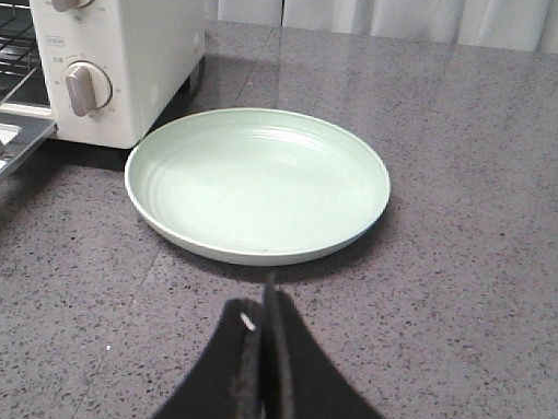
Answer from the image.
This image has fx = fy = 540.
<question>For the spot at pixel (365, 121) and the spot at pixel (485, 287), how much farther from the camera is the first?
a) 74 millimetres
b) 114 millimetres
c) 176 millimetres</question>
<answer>c</answer>
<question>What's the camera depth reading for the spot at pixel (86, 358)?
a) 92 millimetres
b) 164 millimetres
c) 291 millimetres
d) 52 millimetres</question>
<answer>c</answer>
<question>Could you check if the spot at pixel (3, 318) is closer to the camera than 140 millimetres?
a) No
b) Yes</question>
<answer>a</answer>
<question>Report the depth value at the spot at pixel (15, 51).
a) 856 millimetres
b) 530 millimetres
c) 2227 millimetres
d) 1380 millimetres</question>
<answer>b</answer>
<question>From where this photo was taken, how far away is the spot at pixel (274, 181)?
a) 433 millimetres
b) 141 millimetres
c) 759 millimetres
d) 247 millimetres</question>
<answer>a</answer>
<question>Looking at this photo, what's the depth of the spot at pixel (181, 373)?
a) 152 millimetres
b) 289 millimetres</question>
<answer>b</answer>
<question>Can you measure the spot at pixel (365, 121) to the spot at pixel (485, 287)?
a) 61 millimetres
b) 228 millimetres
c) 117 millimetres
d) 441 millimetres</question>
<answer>b</answer>
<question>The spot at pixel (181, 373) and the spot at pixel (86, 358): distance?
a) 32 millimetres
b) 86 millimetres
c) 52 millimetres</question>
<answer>c</answer>
